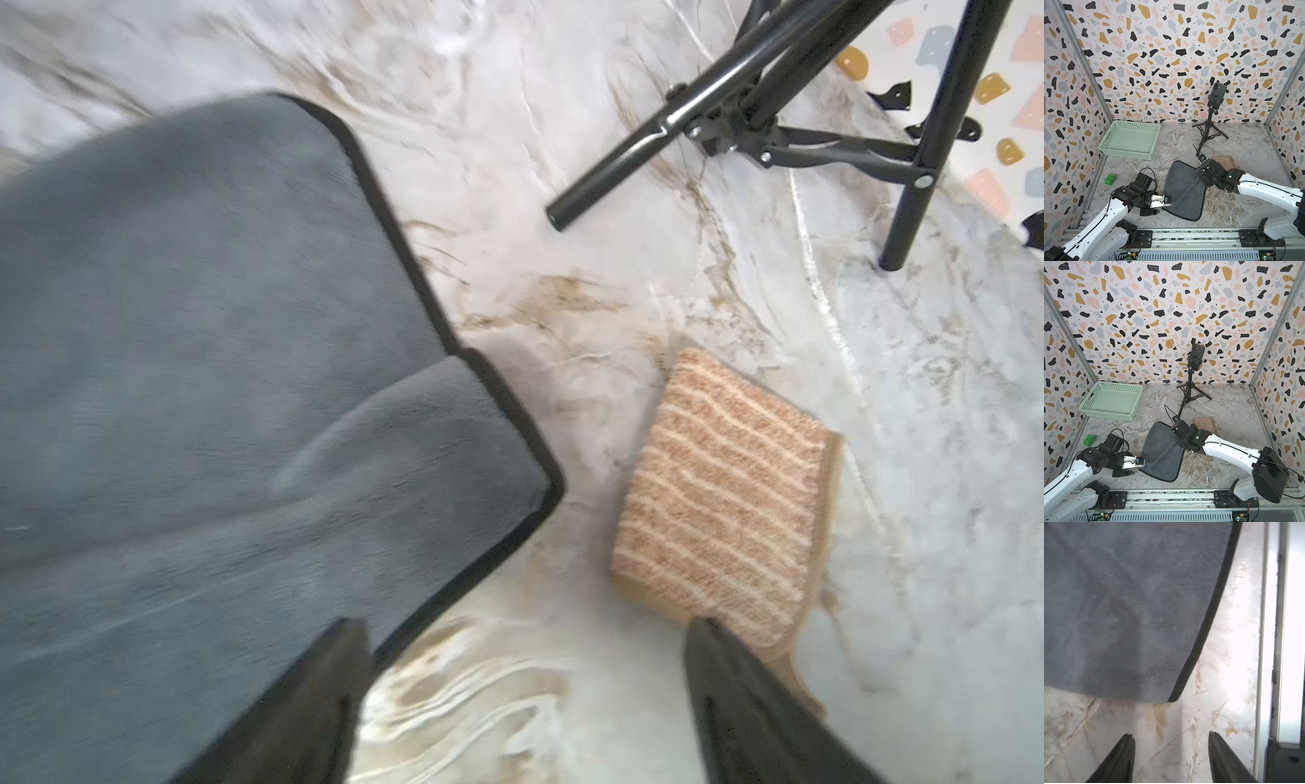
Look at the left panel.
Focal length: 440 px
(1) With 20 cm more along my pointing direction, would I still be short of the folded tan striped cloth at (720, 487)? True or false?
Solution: False.
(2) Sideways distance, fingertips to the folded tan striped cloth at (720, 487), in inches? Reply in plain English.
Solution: Compared with the fingertips, the folded tan striped cloth at (720, 487) sits off to the side by 4 in to the right.
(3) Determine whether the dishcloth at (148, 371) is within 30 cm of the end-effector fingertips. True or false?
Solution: True.
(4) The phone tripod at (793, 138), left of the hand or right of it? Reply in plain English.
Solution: To grasp the phone tripod at (793, 138), the jaws have to slide right.
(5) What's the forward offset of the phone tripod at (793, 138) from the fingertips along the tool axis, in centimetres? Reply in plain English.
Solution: Depth-wise, along the approach, the phone tripod at (793, 138) lies in front of the fingers by 27 cm.
